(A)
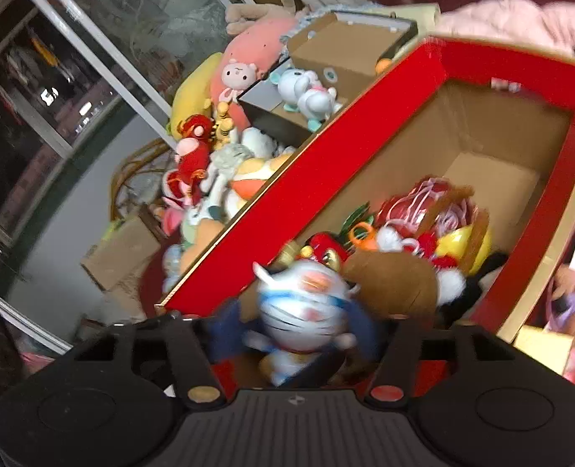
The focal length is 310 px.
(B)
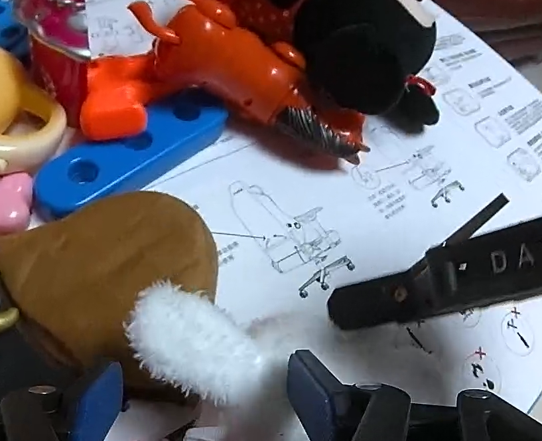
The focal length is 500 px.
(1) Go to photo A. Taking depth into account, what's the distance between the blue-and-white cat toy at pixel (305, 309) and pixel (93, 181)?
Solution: Around 271.4 centimeters, point to point.
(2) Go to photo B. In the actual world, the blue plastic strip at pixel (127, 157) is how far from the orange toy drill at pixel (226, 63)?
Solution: Around 7.7 centimeters.
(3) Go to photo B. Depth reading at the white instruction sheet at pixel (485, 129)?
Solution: Depth: 41.4 centimeters.
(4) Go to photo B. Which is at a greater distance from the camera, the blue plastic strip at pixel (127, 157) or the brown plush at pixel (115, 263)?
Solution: The blue plastic strip is more distant.
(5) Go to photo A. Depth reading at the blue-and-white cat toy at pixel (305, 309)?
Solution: 14.6 centimeters from the camera.
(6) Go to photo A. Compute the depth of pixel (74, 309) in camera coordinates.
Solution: Estimated at 239.7 centimeters.
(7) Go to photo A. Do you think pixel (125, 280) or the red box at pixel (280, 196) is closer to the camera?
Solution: That would be the red box at pixel (280, 196).
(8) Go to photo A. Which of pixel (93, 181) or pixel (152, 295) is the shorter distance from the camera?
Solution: Pixel (152, 295).
